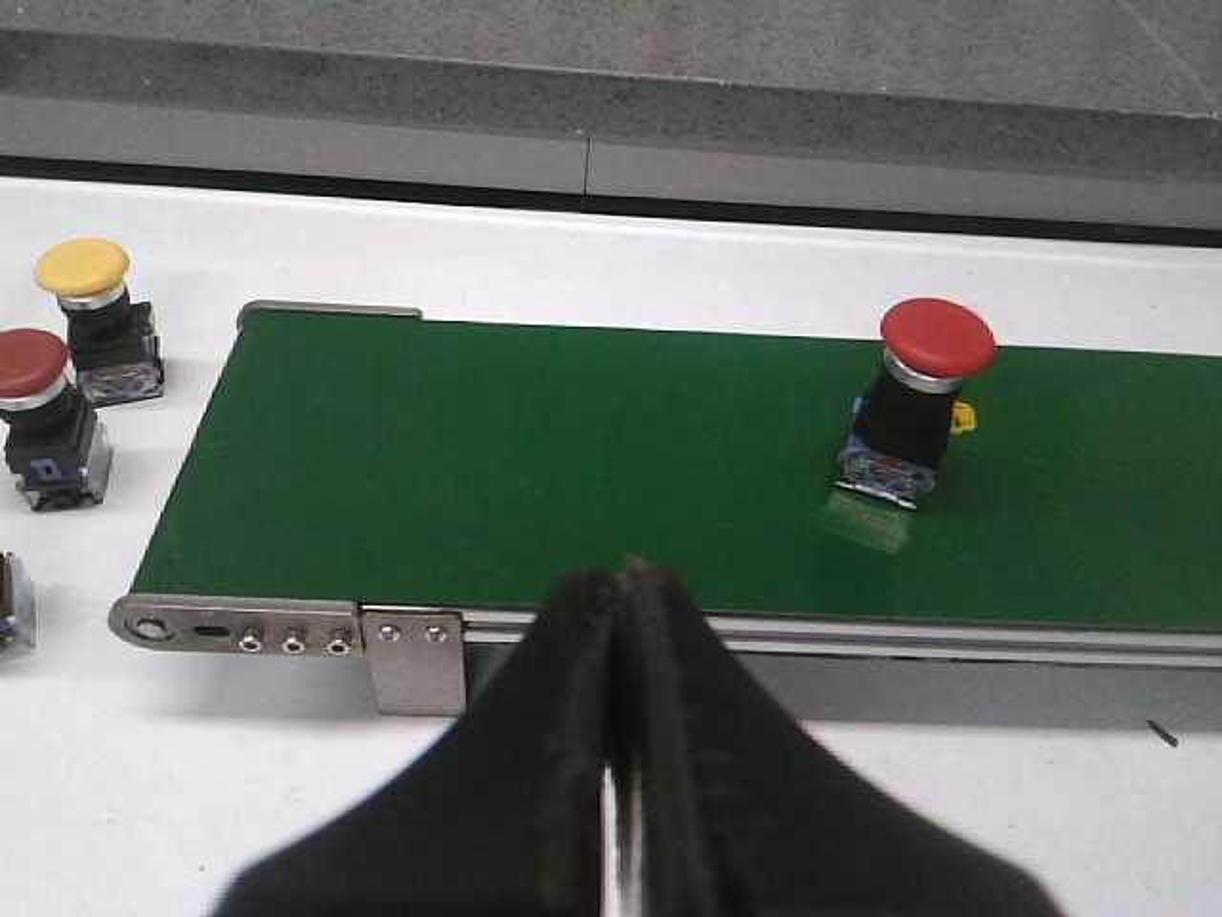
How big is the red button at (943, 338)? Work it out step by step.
Real span ≈ 3.7 cm
Edge pixels: (883, 338), (991, 338)
Apparent span = 991 − 883 = 108 px
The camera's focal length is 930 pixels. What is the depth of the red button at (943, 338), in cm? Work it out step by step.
Depth = focal length × real span ÷ apparent span = 930 × 3.7 ÷ 108 = 31.9 cm
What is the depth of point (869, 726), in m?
0.370
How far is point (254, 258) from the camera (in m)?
0.548
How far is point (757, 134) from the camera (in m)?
0.568
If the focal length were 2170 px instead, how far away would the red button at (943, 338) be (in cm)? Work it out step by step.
Depth = focal length × real span ÷ apparent span = 2170 × 3.7 ÷ 108 = 74.3 cm
